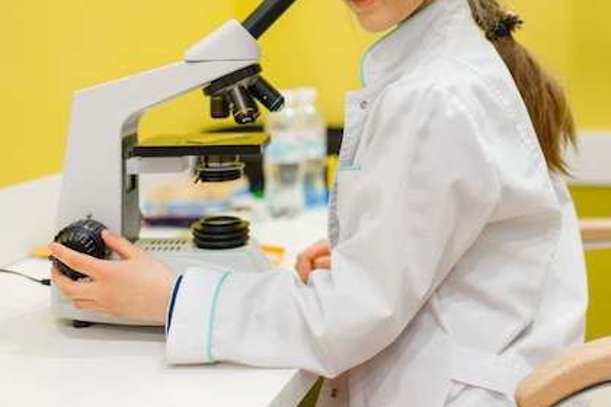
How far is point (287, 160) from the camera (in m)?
1.604
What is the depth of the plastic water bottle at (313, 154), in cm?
168.4
